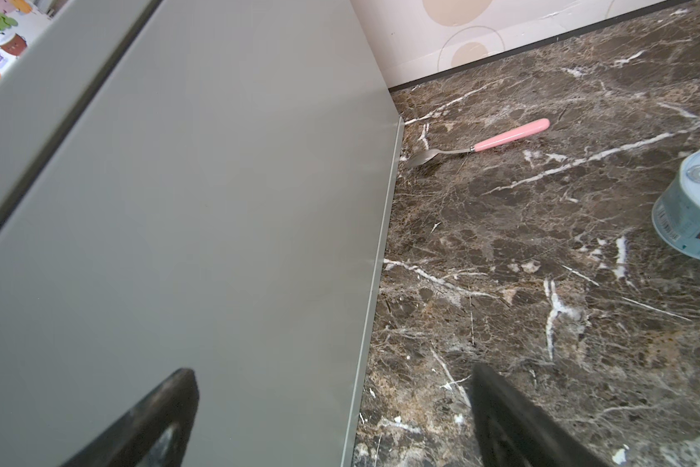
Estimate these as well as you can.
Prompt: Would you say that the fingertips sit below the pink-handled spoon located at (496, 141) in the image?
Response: yes

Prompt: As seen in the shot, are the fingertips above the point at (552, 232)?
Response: no

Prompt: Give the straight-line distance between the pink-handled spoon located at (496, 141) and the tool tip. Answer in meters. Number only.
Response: 0.375

